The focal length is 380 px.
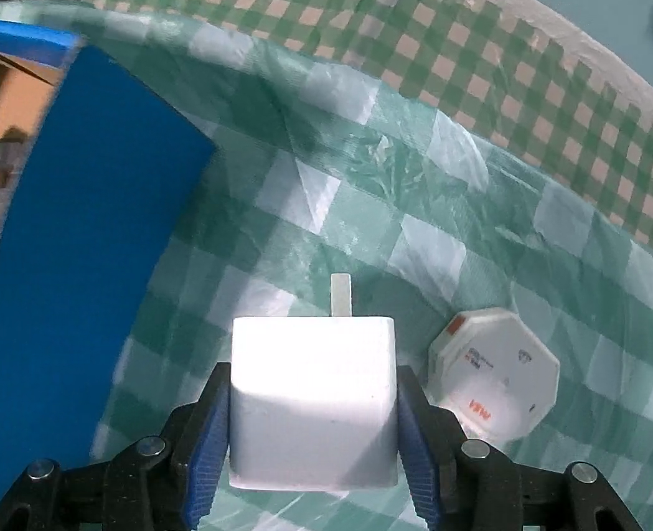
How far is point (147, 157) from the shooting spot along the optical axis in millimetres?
126

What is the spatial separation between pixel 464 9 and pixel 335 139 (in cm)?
50.0

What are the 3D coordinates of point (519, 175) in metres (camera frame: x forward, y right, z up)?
(0.172, 0.097, 0.045)

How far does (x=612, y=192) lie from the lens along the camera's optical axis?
0.49m

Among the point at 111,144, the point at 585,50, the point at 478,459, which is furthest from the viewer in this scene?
the point at 585,50

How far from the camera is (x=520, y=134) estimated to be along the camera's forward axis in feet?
1.66

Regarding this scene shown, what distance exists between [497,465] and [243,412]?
67mm

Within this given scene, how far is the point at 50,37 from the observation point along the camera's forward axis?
2.62 inches

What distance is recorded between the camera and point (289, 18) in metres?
0.51

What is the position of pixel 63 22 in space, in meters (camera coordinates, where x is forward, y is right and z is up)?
(0.174, -0.174, 0.166)

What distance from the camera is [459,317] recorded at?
0.550ft

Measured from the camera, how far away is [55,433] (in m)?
0.13

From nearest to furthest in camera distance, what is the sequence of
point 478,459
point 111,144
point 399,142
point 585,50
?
point 478,459 < point 111,144 < point 399,142 < point 585,50

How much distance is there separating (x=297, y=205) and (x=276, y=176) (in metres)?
0.02

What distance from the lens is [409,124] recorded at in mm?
172

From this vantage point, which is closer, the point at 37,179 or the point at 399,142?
the point at 37,179

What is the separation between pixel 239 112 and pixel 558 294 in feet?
0.61

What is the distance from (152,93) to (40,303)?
7.7 centimetres

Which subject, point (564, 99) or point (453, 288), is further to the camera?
point (564, 99)

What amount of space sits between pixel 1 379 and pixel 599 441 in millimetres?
293

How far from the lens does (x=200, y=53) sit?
17.2 centimetres

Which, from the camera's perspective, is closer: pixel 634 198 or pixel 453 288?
pixel 453 288

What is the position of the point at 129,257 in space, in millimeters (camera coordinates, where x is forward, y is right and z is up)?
(149, -84, 4)
